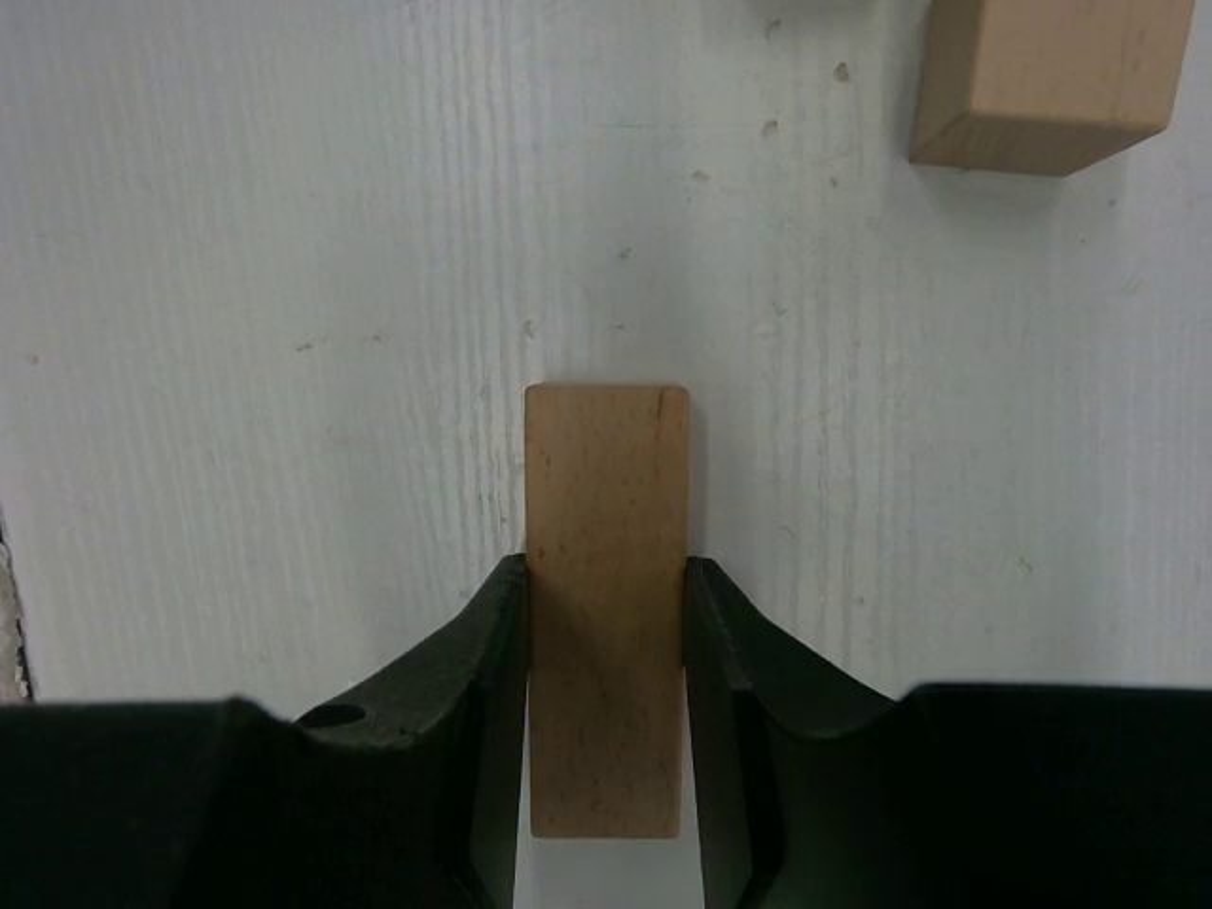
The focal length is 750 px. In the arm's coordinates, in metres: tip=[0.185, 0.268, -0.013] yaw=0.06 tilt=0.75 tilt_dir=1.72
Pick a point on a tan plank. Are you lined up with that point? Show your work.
Tan plank: at (608, 449)
Spot straight below the gripper: (614, 555)
Gap right in the image ≈ 0.000 m
Gap up in the image ≈ 0.023 m
Image right, in the arm's axes = (cos(yaw), sin(yaw)) = (cos(0.06), sin(0.06)) = (0.998, 0.060)
Image up, in the arm's axes = (-sin(yaw), cos(yaw)) = (-0.060, 0.998)
Move = gap right × image right + gap up × image up = 0.000 × (0.998, 0.060) + 0.023 × (-0.060, 0.998) = (-0.001, 0.023) m
Target = tip + move = (0.185, 0.268) + (-0.001, 0.023) = (0.184, 0.291) m
Distance to move = √((-0.001)² + 0.023²) = 0.023 m
Lined up (within 0.02 m)? 0.023 ≥ 0.02, so no
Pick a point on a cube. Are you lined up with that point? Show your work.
Cube: at (1036, 86)
Spot straight below the gripper: (614, 555)
Gap right in the image ≈ 0.064 m
Gap up in the image ≈ 0.078 m
Image right, in the arm's axes = (cos(yaw), sin(yaw)) = (cos(0.06), sin(0.06)) = (0.998, 0.060)
Image up, in the arm's axes = (-sin(yaw), cos(yaw)) = (-0.060, 0.998)
Move = gap right × image right + gap up × image up = 0.064 × (0.998, 0.060) + 0.078 × (-0.060, 0.998) = (0.059, 0.082) m
Target = tip + move = (0.185, 0.268) + (0.059, 0.082) = (0.244, 0.350) m
Distance to move = √(0.059² + 0.082²) = 0.101 m
Lined up (within 0.02 m)? 0.101 ≥ 0.02, so no
